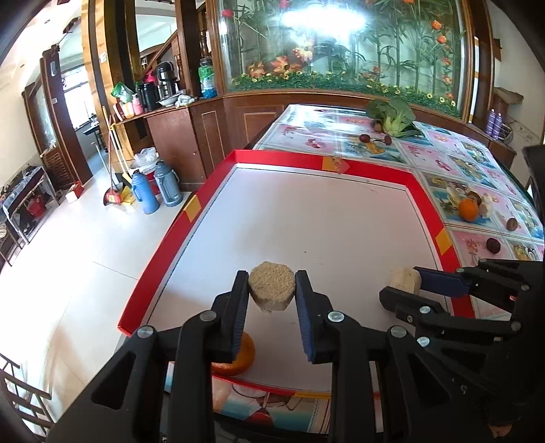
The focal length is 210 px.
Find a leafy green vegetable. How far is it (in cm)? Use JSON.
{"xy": [396, 114], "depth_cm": 39.3}
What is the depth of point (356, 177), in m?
0.267
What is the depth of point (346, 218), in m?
0.214
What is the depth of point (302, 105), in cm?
62.9
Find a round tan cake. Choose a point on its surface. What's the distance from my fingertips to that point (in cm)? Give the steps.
Where the fingertips would meet: pixel (269, 279), depth ≈ 13.1 cm
Round tan cake: pixel (271, 282), depth ≈ 11.1 cm
Forward = object depth − fingertip depth = 11.1 − 13.1 = -2.0 cm
Right of the fingertips ≈ 0.1 cm
Down from the fingertips ≈ -0.4 cm
Straight-line distance = √(forward² + right² + down²) = √((-2.0)² + 0.1² + (-0.4)²) = 2.0 cm
